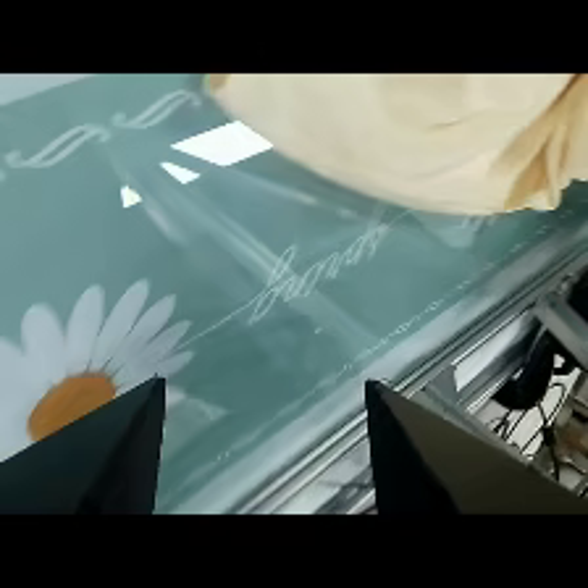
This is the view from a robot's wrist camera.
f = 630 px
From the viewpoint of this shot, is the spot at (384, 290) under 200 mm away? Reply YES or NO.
NO.

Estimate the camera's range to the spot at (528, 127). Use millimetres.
375 mm.

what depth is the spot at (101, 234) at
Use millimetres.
230 mm.

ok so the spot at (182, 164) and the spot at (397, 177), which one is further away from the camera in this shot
The spot at (397, 177).

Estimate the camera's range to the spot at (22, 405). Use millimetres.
248 mm.

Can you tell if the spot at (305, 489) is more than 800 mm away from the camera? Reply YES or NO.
NO.

